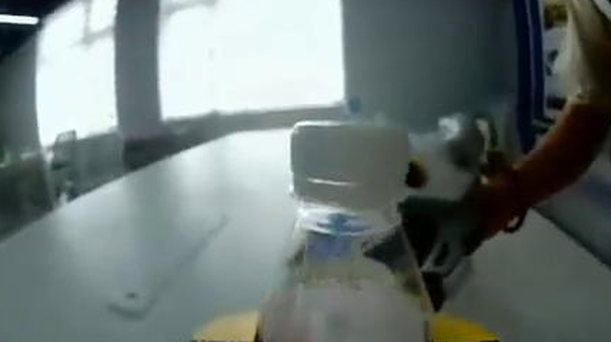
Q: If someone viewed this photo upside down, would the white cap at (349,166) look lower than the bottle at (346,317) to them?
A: yes
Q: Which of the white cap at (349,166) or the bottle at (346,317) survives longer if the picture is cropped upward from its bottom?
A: the white cap
